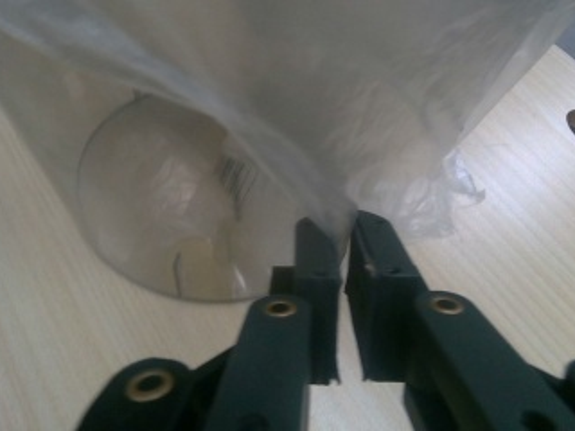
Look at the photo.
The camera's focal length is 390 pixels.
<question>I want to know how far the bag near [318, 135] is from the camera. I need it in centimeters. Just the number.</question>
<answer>11.1</answer>
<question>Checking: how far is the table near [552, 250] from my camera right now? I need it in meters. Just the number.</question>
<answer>0.234</answer>
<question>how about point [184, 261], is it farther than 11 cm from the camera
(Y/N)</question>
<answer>Y.</answer>
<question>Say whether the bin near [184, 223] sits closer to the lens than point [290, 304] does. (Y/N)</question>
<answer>N.</answer>
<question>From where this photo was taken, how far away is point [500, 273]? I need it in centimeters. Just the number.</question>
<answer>21.6</answer>
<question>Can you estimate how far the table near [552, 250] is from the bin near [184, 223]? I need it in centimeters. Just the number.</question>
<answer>21.9</answer>
